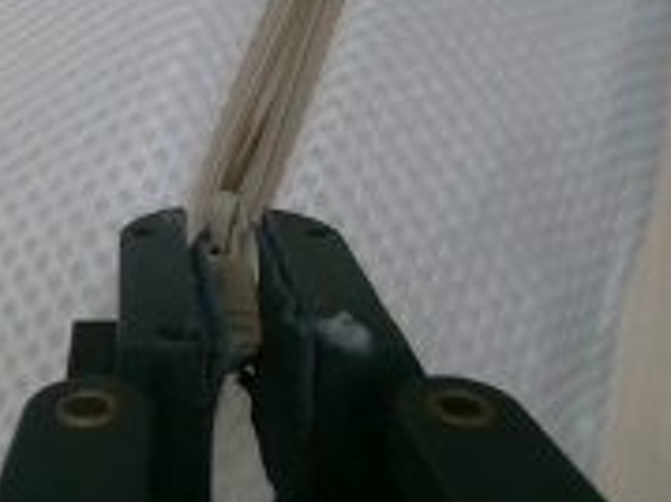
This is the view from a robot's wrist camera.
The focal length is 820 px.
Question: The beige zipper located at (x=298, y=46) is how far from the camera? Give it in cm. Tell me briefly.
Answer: Relative to the camera, the beige zipper located at (x=298, y=46) sits at a depth of 16.1cm.

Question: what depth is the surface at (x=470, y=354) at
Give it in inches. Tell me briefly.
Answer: Relative to the camera, the surface at (x=470, y=354) sits at a depth of 5.8in.

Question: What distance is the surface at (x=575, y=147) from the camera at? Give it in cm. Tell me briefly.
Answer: The depth of the surface at (x=575, y=147) is 16.5cm.

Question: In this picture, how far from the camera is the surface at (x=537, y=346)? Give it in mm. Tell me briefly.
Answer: From where the picture was taken, the surface at (x=537, y=346) is about 151mm away.

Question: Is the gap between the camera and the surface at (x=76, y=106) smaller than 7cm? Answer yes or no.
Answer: no

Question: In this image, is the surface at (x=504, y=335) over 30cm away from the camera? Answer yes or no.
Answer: no

